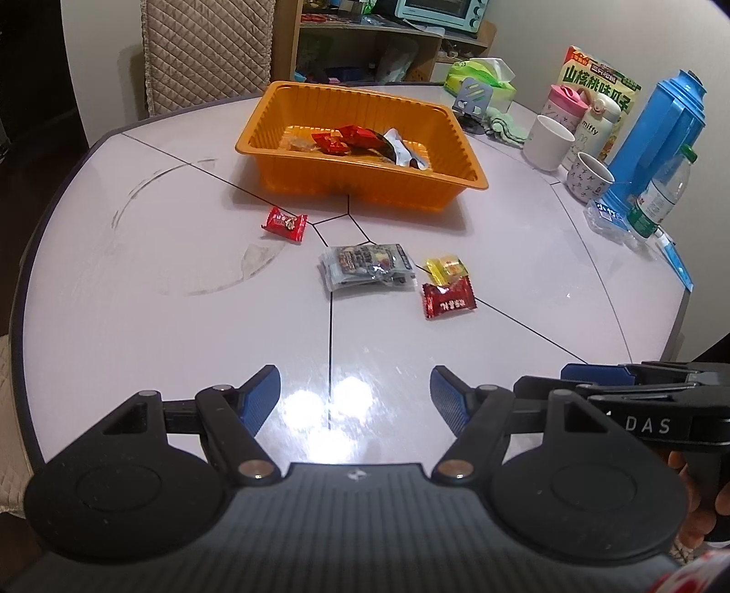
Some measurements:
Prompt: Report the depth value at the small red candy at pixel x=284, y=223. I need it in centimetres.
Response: 33.0 centimetres

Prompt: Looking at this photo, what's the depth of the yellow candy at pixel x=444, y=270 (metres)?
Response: 0.338 metres

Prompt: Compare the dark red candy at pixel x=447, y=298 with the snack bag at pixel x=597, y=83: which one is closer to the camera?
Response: the dark red candy

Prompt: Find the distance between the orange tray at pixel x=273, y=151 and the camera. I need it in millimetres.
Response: 317 millimetres

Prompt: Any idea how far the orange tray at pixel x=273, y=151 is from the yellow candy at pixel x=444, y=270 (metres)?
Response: 0.210 metres

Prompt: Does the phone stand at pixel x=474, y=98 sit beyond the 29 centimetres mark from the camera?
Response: yes

